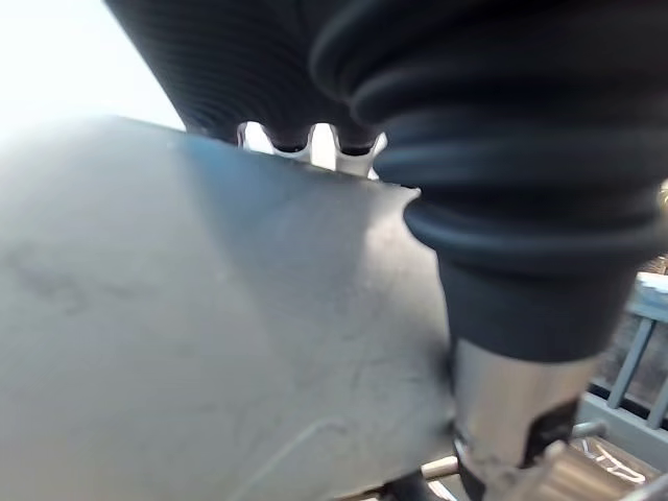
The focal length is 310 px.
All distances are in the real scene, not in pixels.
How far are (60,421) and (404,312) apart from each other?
0.073m

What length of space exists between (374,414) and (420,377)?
0.015 meters

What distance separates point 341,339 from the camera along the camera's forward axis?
0.248ft

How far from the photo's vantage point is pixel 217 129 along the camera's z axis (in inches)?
3.43

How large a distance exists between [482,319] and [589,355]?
2.1 cm

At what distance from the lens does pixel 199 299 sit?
6.4cm

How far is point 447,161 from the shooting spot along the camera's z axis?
5.1 centimetres

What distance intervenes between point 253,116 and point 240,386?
64 mm

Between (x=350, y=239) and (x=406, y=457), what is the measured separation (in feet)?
0.184

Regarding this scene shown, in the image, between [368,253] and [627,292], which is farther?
[368,253]

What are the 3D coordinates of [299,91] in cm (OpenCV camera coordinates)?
(-1.0, -3.8, 7.1)

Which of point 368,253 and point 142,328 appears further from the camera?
point 368,253

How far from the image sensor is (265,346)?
0.068m

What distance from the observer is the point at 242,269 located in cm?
6.8

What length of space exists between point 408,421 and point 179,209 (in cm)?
7.3

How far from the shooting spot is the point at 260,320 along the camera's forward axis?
0.069 metres

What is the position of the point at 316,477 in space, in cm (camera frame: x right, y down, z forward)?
(-0.6, 4.8, 7.0)

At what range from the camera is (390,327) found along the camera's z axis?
3.22 inches

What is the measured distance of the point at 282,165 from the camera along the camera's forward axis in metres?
0.075

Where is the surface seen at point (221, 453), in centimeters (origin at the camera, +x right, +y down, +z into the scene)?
(-2.4, 3.8, 6.2)

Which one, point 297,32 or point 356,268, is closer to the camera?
point 297,32
